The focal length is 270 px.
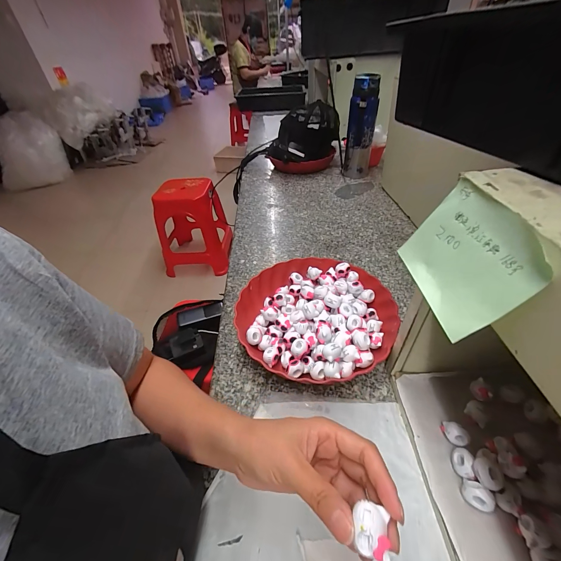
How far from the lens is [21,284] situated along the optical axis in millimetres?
180

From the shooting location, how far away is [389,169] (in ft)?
3.756

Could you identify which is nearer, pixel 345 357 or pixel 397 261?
pixel 345 357

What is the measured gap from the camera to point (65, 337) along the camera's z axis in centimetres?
19.9

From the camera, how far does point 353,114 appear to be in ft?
2.608

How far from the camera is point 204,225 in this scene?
1.845 m

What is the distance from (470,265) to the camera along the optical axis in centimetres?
18.0

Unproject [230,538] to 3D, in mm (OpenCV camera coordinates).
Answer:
(-48, 247, 261)

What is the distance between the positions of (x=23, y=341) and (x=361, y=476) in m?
0.238

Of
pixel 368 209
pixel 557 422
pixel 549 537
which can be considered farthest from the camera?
pixel 368 209

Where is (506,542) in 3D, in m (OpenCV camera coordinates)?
(0.200, 0.232, 0.242)

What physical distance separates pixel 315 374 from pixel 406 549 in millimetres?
179

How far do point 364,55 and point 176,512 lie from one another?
1.383m

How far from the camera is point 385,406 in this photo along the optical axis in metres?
0.346

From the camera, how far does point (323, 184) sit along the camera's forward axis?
91.7 centimetres

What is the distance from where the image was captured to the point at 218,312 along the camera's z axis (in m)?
0.780

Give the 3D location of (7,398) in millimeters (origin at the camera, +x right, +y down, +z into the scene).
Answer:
(-149, 65, 149)

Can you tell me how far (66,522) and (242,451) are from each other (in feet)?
0.341

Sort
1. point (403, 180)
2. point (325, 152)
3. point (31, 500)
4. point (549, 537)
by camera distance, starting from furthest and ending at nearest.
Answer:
point (403, 180)
point (325, 152)
point (549, 537)
point (31, 500)

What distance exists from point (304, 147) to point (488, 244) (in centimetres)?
107.2

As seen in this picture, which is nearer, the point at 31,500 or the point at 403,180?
the point at 31,500

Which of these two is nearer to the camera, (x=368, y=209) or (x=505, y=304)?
(x=505, y=304)

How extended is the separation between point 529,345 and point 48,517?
0.873 ft
